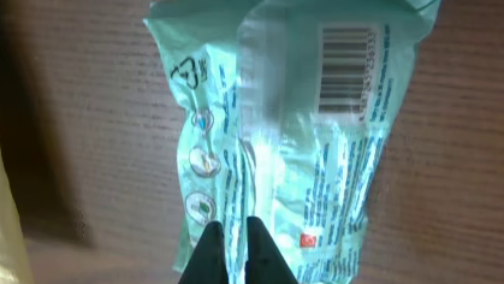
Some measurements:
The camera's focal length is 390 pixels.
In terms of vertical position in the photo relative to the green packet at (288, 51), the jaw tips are further down.
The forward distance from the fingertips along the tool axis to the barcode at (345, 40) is 2.8cm.
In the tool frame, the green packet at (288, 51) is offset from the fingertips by 1.7cm to the right, 4.2cm up and 2.9cm forward.
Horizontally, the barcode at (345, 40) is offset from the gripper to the right.
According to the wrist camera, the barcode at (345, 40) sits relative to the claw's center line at 4.6cm up.
